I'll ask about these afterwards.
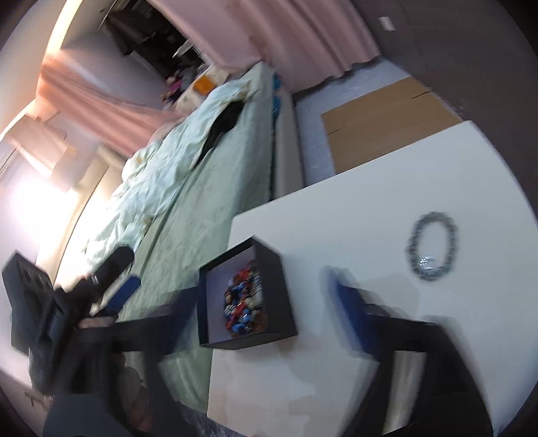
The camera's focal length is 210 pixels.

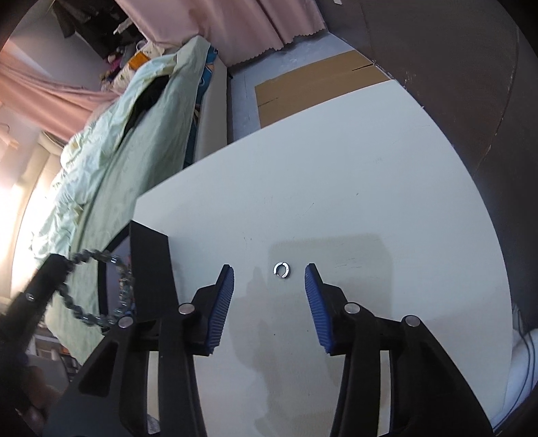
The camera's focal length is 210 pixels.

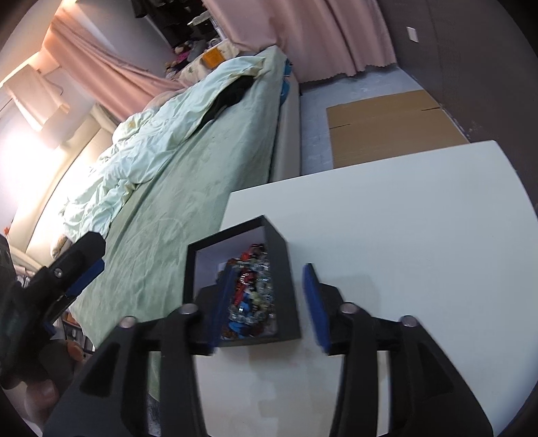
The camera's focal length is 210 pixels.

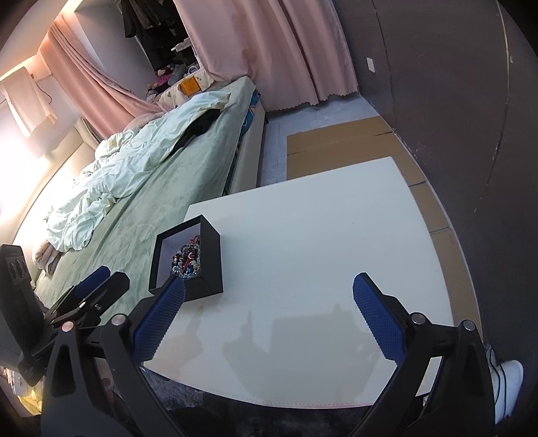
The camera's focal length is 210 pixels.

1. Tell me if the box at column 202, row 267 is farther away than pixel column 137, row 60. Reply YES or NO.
NO
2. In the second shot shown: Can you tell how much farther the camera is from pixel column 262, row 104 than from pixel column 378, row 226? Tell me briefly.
Approximately 874 millimetres.
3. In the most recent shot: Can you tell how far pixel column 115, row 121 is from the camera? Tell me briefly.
Depth: 1653 millimetres.
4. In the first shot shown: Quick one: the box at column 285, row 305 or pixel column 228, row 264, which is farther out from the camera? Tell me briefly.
Pixel column 228, row 264, I'd say.
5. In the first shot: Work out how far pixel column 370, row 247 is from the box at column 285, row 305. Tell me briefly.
~116 millimetres
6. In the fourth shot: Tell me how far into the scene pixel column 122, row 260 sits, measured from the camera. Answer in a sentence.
Its depth is about 455 millimetres.
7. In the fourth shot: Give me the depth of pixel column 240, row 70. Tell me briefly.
1302 millimetres.
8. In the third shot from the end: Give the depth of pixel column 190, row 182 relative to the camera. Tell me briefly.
Approximately 271 millimetres.
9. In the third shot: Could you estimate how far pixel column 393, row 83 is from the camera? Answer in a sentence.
Its depth is about 1004 millimetres.
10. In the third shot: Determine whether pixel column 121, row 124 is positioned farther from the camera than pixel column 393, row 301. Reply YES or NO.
YES
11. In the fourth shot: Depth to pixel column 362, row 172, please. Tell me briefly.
Close to 335 millimetres.
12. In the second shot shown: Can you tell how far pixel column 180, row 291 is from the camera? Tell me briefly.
Roughly 211 millimetres from the viewpoint.
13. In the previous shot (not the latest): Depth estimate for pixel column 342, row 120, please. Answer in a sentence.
The camera is 1030 millimetres from pixel column 342, row 120.
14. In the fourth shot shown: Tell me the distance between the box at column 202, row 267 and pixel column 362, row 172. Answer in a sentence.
They're about 301 millimetres apart.
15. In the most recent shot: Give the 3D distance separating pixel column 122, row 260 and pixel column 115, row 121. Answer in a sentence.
I'd say 2107 millimetres.
